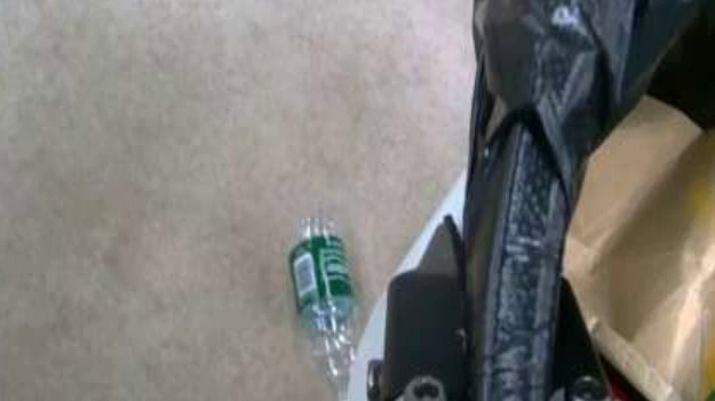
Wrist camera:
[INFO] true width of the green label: 5.8 cm
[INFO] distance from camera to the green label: 55.9 cm
